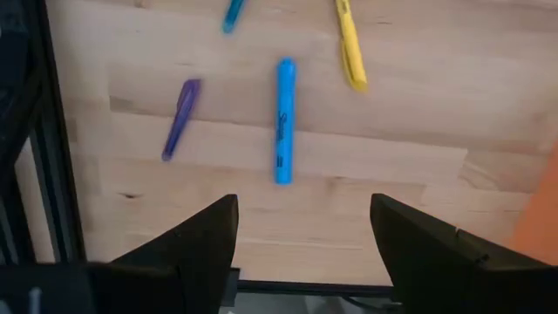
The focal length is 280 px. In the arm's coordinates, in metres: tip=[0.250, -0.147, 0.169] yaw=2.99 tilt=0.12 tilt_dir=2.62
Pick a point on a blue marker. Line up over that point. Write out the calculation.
Blue marker: at (285, 120)
Where the gripper would land: (271, 109)
Offset right in the image ≈ 0.012 m
Offset up in the image ≈ -0.009 m
Image right, in the arm's axes = (cos(yaw), sin(yaw)) = (cos(2.99), sin(2.99)) = (-0.989, 0.151)
Image up, in the arm's axes = (-sin(yaw), cos(yaw)) = (-0.151, -0.989)
Move = offset right × image right + offset up × image up = 0.012 × (-0.989, 0.151) + (-0.009) × (-0.151, -0.989) = (-0.011, 0.011) m
Goal = tip + move = (0.250, -0.147) + (-0.011, 0.011) = (0.239, -0.136) m
Length of the move = √((-0.011)² + 0.011²) = 0.016 m
Lined up to begin with (within 0.02 m)? 0.016 < 0.02, so yes
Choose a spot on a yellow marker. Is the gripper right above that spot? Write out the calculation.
Yellow marker: at (349, 44)
Where the gripper would land: (271, 109)
Offset right in the image ≈ 0.069 m
Offset up in the image ≈ 0.058 m
Image right, in the arm's axes = (cos(yaw), sin(yaw)) = (cos(2.99), sin(2.99)) = (-0.989, 0.151)
Image up, in the arm's axes = (-sin(yaw), cos(yaw)) = (-0.151, -0.989)
Move = offset right × image right + offset up × image up = 0.069 × (-0.989, 0.151) + 0.058 × (-0.151, -0.989) = (-0.077, -0.047) m
Goal = tip + move = (0.250, -0.147) + (-0.077, -0.047) = (0.173, -0.194) m
Length of the move = √((-0.077)² + (-0.047)²) = 0.090 m
Lined up (within 0.02 m)? 0.090 ≥ 0.02, so no
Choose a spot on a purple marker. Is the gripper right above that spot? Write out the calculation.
Purple marker: at (180, 119)
Where the gripper would land: (271, 109)
Offset right in the image ≈ -0.086 m
Offset up in the image ≈ -0.008 m
Image right, in the arm's axes = (cos(yaw), sin(yaw)) = (cos(2.99), sin(2.99)) = (-0.989, 0.151)
Image up, in the arm's axes = (-sin(yaw), cos(yaw)) = (-0.151, -0.989)
Move = offset right × image right + offset up × image up = -0.086 × (-0.989, 0.151) + (-0.008) × (-0.151, -0.989) = (0.086, -0.005) m
Goal = tip + move = (0.250, -0.147) + (0.086, -0.005) = (0.336, -0.152) m
Length of the move = √(0.086² + (-0.005)²) = 0.086 m
Lined up (within 0.02 m)? 0.086 ≥ 0.02, so no
